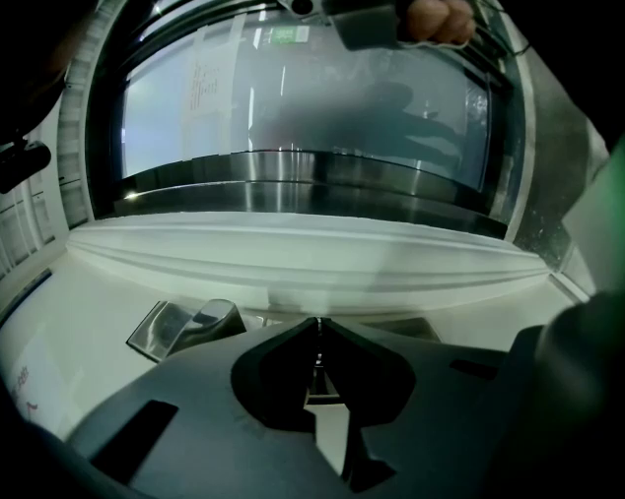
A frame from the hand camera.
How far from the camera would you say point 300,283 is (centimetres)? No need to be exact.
Looks like 15 centimetres.
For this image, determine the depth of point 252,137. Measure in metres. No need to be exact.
Roughly 0.42 metres.
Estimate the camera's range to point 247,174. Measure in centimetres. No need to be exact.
Depth: 47 centimetres.
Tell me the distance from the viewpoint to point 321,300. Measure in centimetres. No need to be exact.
Close to 15 centimetres.
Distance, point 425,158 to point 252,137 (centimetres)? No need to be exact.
approx 66 centimetres
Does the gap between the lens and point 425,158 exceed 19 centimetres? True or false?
True.
